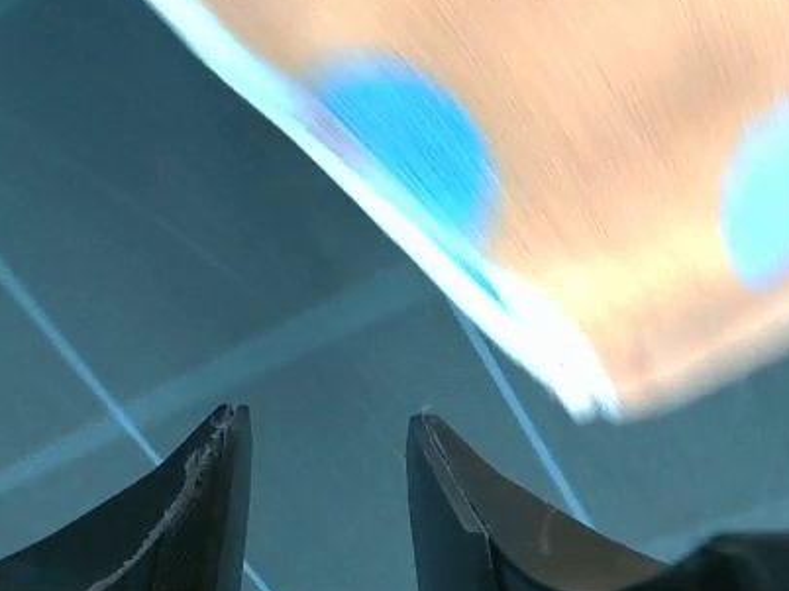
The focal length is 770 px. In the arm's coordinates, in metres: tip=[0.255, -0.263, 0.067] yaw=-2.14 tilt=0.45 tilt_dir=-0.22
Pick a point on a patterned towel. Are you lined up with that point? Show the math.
Patterned towel: at (646, 101)
Spot straight below the gripper: (364, 311)
Gap right in the picture ≈ 0.058 m
Gap up in the picture ≈ 0.057 m
Picture right, in the arm's axes = (cos(yaw), sin(yaw)) = (cos(-2.14), sin(-2.14)) = (-0.539, -0.842)
Picture up, in the arm's axes = (-sin(yaw), cos(yaw)) = (0.842, -0.539)
Move = gap right · picture right + gap up · picture up = 0.058 · (-0.539, -0.842) + 0.057 · (0.842, -0.539) = (0.017, -0.080) m
Goal = tip + move = (0.255, -0.263) + (0.017, -0.080) = (0.272, -0.343) m
Distance to move = √(0.017² + (-0.080)²) = 0.082 m
Lined up (within 0.02 m)? 0.082 ≥ 0.02, so no
